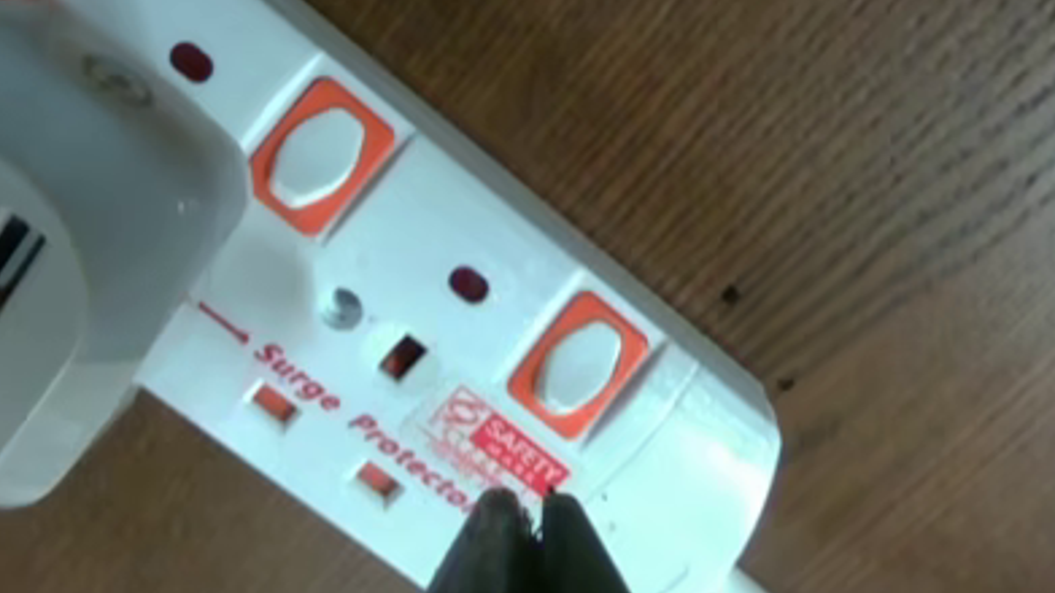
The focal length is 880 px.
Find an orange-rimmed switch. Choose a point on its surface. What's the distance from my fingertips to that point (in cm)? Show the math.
Where the fingertips would meet: at (535, 534), depth ≈ 9.5 cm
Orange-rimmed switch: at (573, 376), depth ≈ 14.9 cm
Forward = object depth - fingertip depth = 14.9 - 9.5 = 5.4 cm
Right of the fingertips ≈ 0.6 cm
Down from the fingertips ≈ -0.7 cm
Distance = √(forward² + right² + down²) = √(5.4² + 0.6² + (-0.7)²) = 5.5 cm
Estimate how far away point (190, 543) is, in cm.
19.5
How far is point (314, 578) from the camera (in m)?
0.196
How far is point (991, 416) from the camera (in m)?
0.175
